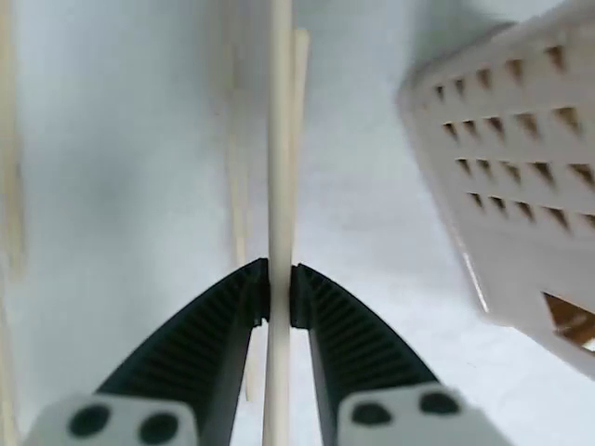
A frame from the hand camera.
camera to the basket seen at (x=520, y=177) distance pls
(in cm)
14.0 cm.

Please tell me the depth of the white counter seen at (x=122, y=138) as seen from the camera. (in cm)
It's 18.5 cm away.

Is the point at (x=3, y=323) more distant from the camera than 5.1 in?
yes

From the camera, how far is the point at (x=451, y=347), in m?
Around 0.225 m.

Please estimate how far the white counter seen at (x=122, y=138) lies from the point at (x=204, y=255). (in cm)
roughly 6.3 cm

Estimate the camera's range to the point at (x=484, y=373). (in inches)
The camera is 9.1 in from the point at (x=484, y=373).

